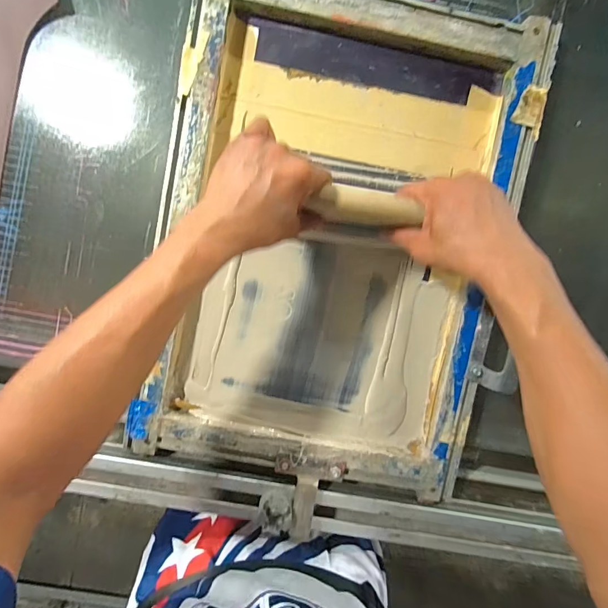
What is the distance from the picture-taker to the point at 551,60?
1.249 ft

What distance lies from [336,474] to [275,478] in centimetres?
7.3

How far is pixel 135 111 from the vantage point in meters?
0.409

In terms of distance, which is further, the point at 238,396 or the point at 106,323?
the point at 238,396

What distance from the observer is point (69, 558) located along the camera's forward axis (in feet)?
4.282

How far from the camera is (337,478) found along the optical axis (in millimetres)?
451

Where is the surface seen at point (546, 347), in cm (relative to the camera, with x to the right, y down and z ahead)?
(16.9, 3.0, 25.6)

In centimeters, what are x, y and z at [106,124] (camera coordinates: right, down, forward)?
(-22.9, -21.0, 40.9)

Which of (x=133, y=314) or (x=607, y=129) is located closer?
(x=133, y=314)

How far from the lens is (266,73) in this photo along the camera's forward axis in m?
0.401

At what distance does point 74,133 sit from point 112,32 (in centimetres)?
12.5

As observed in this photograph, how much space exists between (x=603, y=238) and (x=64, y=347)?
0.579 meters

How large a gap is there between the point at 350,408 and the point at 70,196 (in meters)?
0.425

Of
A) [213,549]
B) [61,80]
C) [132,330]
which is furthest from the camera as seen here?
[213,549]

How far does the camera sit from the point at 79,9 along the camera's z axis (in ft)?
1.286

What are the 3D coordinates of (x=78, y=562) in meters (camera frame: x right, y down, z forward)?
(-0.756, 0.862, 1.313)

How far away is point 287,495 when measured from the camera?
45.1 cm

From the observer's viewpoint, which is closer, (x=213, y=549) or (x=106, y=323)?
(x=106, y=323)

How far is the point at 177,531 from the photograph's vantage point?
0.579 meters

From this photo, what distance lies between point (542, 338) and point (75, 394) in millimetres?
312

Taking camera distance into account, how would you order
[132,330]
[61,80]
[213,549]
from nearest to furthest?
[132,330] < [61,80] < [213,549]

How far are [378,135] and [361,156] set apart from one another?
3.0 centimetres

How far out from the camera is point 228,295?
0.441 metres
